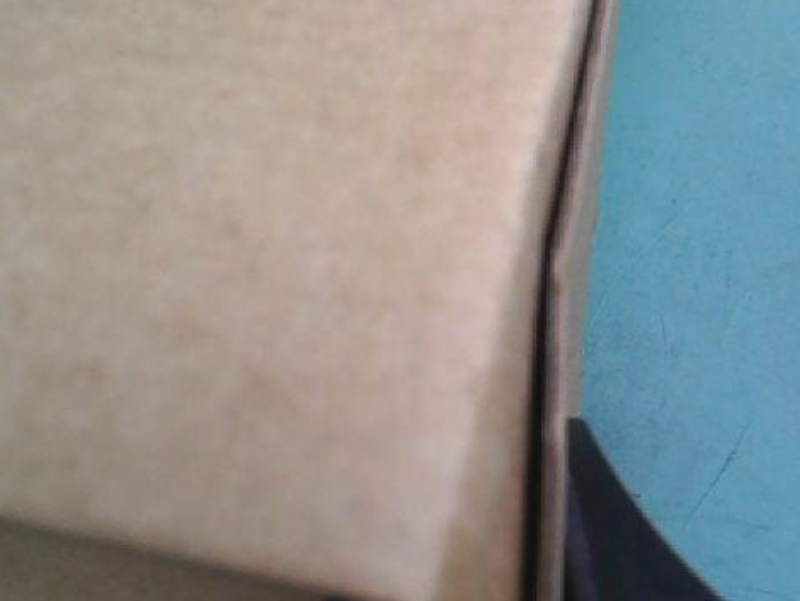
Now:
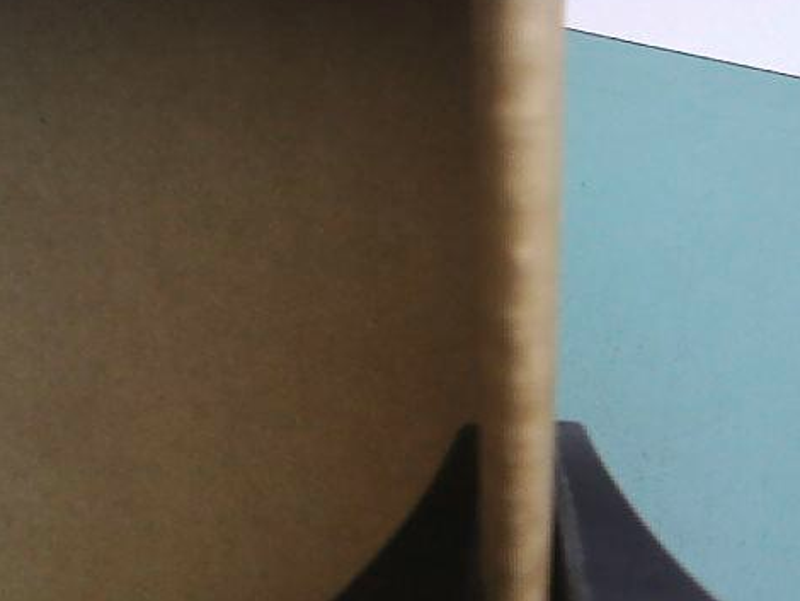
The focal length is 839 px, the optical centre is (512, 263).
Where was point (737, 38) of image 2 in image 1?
out of view
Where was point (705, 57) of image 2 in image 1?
out of view
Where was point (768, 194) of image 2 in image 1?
out of view
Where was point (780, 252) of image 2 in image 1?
out of view
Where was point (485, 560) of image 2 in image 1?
on the gripper
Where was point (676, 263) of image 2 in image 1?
out of view
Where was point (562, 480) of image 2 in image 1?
on the gripper
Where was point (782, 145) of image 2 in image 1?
out of view
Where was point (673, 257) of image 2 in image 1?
out of view
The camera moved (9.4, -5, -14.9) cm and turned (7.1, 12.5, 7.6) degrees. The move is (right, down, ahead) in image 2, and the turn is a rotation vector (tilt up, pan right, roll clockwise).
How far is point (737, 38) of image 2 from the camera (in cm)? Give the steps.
Same point in image 1: out of view, so can't triangulate
Depth by eye ≈ 67.3 cm
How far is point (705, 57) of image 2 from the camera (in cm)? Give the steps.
Same point in image 1: out of view, so can't triangulate
Depth by eye ≈ 65.7 cm
